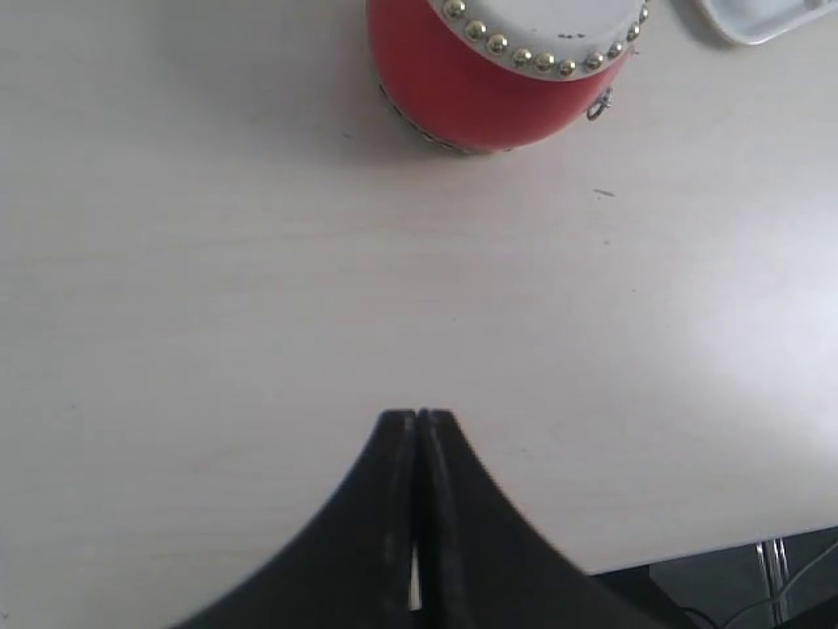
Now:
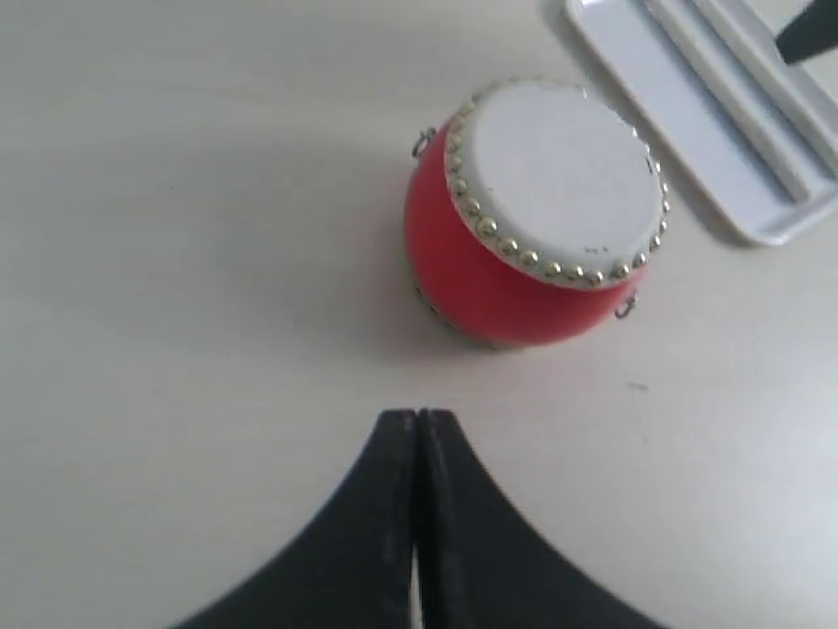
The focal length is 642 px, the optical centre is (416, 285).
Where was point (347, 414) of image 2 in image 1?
[313, 219]
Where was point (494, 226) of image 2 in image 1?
[462, 6]
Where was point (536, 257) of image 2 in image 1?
[505, 42]
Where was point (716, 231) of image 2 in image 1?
[698, 30]
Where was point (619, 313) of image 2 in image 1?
[592, 114]
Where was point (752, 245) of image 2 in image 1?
[732, 45]
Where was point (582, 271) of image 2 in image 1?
[553, 59]
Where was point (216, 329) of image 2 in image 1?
[169, 131]
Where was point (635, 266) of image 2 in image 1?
[611, 56]
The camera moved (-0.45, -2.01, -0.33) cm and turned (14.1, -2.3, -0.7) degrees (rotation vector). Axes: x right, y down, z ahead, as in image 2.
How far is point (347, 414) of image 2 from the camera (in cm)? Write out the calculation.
Match in image 1: (313, 219)
Lens distortion: small
Corrected for the turn = (313, 219) rotated by (-14.1, 2.3, 0.7) degrees = (339, 377)
Shift in y = 377 - 414 = -37 px
Pixels from centre = 377 - 285 = 92 px
Depth = (focal length * move down - pixels from centre * move ahead) / shift = (642 * (-2.01) - 92 * (-0.33)) / (-37) = (-1290.42 - (-30.36)) / (-37) = -1260.06 / (-37) = 34.1 cm
